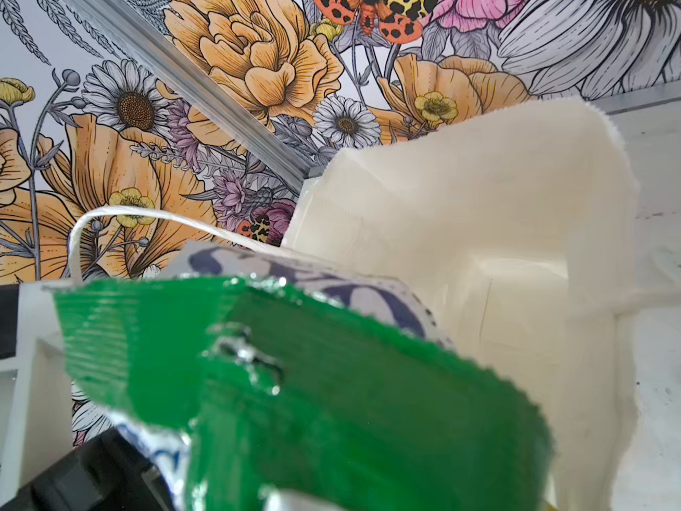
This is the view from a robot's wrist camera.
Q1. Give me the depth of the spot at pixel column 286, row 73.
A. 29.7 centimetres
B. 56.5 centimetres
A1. B

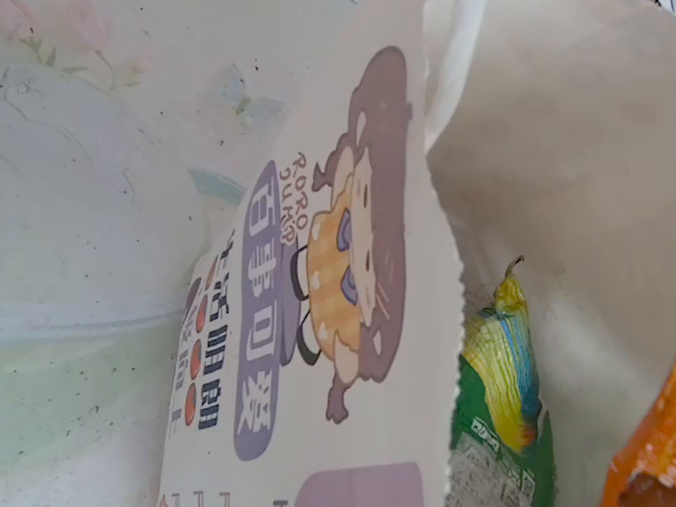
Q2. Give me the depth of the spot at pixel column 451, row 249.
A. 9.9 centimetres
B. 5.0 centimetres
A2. A

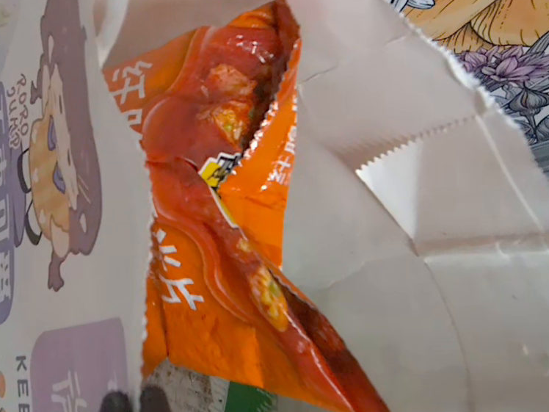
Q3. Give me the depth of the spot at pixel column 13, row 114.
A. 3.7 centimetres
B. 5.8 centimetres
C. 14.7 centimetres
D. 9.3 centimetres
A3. C

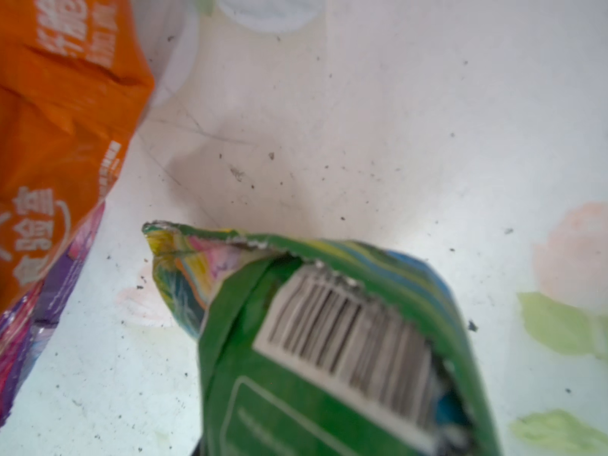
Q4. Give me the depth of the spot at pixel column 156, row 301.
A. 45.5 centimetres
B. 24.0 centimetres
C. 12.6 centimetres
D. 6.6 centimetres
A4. C

